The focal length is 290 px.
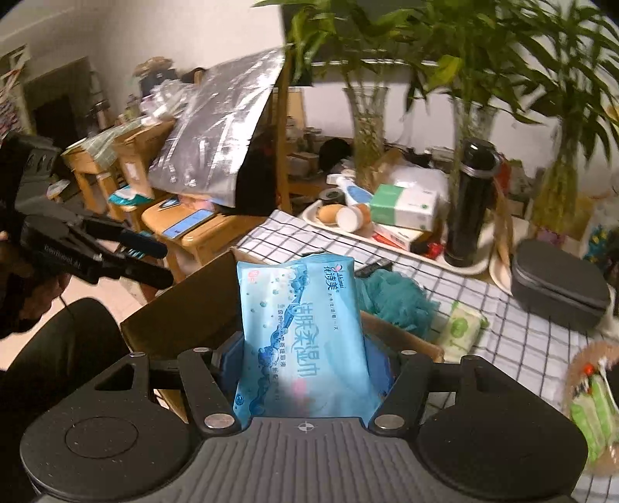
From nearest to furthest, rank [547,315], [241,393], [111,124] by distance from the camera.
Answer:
1. [241,393]
2. [547,315]
3. [111,124]

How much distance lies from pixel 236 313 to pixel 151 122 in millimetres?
1011

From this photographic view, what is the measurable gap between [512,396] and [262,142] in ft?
3.029

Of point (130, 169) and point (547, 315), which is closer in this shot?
point (547, 315)

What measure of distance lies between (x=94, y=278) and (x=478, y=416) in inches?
8.45

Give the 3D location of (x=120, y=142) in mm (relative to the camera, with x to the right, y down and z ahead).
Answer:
(-821, -558, 995)

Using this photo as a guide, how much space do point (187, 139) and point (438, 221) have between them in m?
0.814

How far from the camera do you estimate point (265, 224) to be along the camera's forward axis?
69.5 cm

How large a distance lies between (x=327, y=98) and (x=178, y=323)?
1.267 meters

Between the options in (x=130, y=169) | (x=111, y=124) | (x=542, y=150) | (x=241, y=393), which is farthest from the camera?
(x=111, y=124)

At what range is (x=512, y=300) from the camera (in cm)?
42.2

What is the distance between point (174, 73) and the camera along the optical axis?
1.494 meters

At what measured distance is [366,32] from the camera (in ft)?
1.367

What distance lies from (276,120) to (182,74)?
1.382 metres

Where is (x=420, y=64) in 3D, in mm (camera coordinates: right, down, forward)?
(237, -429, 462)

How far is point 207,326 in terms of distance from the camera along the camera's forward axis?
33.3cm

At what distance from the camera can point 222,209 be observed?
2.654 ft

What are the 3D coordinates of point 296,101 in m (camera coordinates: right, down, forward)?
(-0.052, -0.846, 1.300)

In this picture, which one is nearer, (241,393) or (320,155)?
(241,393)

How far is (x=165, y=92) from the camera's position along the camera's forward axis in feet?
3.134

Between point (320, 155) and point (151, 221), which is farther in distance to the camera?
point (320, 155)

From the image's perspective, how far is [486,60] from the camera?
35.6cm

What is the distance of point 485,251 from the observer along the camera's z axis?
0.518 meters
